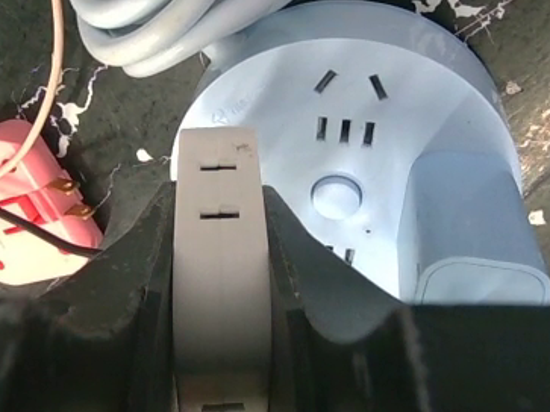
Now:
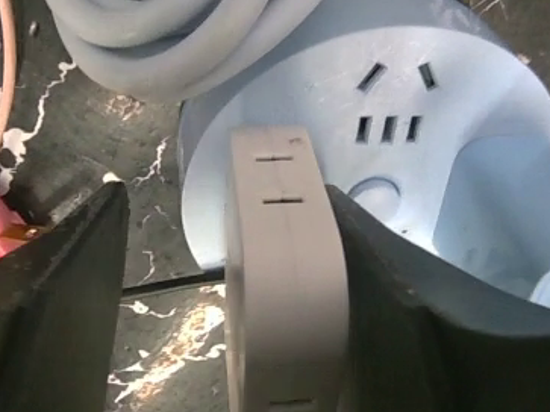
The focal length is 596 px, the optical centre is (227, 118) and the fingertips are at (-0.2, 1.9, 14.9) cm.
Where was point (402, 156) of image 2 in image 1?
[360, 159]
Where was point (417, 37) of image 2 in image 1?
[366, 50]
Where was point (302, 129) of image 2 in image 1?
[250, 135]
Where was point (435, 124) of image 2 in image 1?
[388, 133]
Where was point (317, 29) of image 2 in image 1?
[281, 36]
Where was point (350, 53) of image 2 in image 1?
[306, 59]
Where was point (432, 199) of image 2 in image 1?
[392, 203]
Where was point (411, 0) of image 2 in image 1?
[380, 19]
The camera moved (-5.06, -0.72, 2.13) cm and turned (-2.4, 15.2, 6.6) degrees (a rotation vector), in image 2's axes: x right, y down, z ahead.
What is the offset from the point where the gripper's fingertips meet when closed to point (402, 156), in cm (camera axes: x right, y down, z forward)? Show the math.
Match in image 1: (360, 159)
Lens distortion: small
Without the rotation = (360, 159) rotated by (2.4, -15.2, -6.6) degrees = (202, 127)
Shift in x = 202 − 402 = -200 px
Pixels from centre = 202 − 227 = -25 px
Depth = (focal length × move right − pixels from centre × move ahead) / shift = (596 × (-5.06) − (-25) × 2.13) / (-200) = (-3015.76 − (-53.25)) / (-200) = -2962.51 / (-200) = 14.8 cm
Right of the camera = (x − centre x) × depth / focal length = (402 − 227) × 14.8 / 596 = 4.3 cm
Down from the camera = (y − centre y) × depth / focal length = (156 − 118) × 14.8 / 596 = 0.9 cm
Offset = (right, down, depth) − fingertips = (4.3, 0.9, 14.8) − (-0.2, 1.9, 14.9) = (4.5, -1.0, -0.1) cm
Is that point where the fingertips would close? maybe
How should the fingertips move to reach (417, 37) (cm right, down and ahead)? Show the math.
Match in image 1: (366, 50)
Lens distortion: small
Without the rotation = (366, 50) rotated by (2.4, -15.2, -6.6) degrees = (196, 20)
Shift in x = 196 − 417 = -221 px
Pixels from centre = 196 − 227 = -31 px
Depth = (focal length × move right − pixels from centre × move ahead) / shift = (596 × (-5.06) − (-31) × 2.13) / (-221) = (-3015.76 − (-66.03)) / (-221) = -2949.73 / (-221) = 13.3 cm
Right of the camera = (x − centre x) × depth / focal length = (417 − 227) × 13.3 / 596 = 4.2 cm
Down from the camera = (y − centre y) × depth / focal length = (37 − 118) × 13.3 / 596 = -1.8 cm
Offset = (right, down, depth) − fingertips = (4.2, -1.8, 13.3) − (-0.2, 1.9, 14.9) = (4.4, -3.7, -1.6) cm
Is that point where the fingertips would close? no
